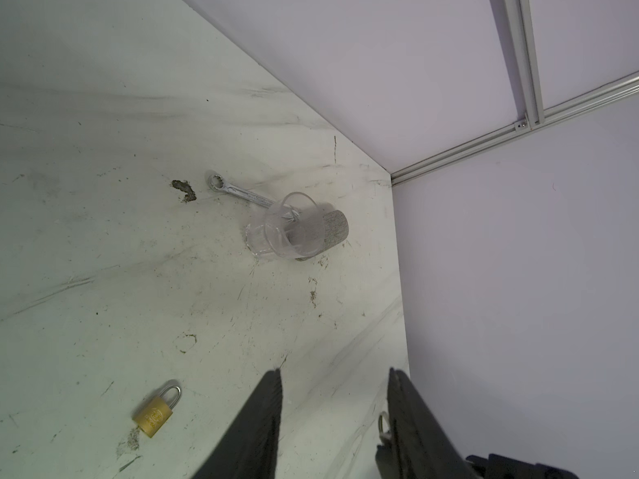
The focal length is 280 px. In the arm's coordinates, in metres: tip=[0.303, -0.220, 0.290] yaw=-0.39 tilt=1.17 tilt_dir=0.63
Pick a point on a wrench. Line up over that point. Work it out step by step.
Wrench: pixel (234, 189)
Where the gripper would land: (97, 378)
Error right in the image ~ 0.088 m
Error up in the image ~ 0.227 m
Image right, in the arm's axes = (cos(yaw), sin(yaw)) = (cos(-0.39), sin(-0.39)) = (0.925, -0.380)
Image up, in the arm's axes = (-sin(yaw), cos(yaw)) = (0.380, 0.925)
Move = error right * image right + error up * image up = 0.088 * (0.925, -0.380) + 0.227 * (0.380, 0.925) = (0.168, 0.177) m
Goal = tip + move = (0.303, -0.220) + (0.168, 0.177) = (0.471, -0.043) m
Length of the move = sqrt(0.168**2 + 0.177**2) = 0.244 m
Lined up to begin with (within 0.02 m)? 0.244 >= 0.02, so no
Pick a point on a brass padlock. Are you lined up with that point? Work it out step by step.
Brass padlock: pixel (157, 413)
Where the gripper would land: (97, 378)
Error right in the image ~ 0.052 m
Error up in the image ~ -0.028 m
Image right, in the arm's axes = (cos(yaw), sin(yaw)) = (cos(-0.39), sin(-0.39)) = (0.925, -0.380)
Image up, in the arm's axes = (-sin(yaw), cos(yaw)) = (0.380, 0.925)
Move = error right * image right + error up * image up = 0.052 * (0.925, -0.380) + (-0.028) * (0.380, 0.925) = (0.037, -0.046) m
Goal = tip + move = (0.303, -0.220) + (0.037, -0.046) = (0.340, -0.266) m
Length of the move = sqrt(0.037**2 + (-0.046)**2) = 0.059 m
Lined up (within 0.02 m)? 0.059 >= 0.02, so no
